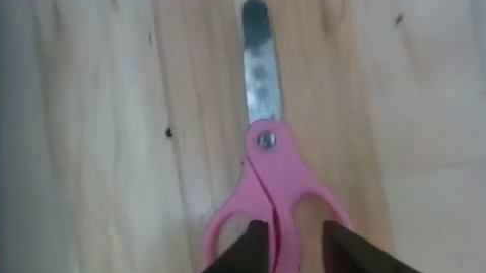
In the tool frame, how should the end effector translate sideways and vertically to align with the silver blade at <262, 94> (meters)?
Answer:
left by 0.013 meters and up by 0.042 meters
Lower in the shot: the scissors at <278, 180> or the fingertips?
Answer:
the fingertips
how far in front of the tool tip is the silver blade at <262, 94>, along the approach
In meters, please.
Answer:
0.034 meters
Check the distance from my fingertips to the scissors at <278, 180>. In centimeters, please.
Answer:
2.1 centimeters
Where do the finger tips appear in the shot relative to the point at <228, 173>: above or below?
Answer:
below
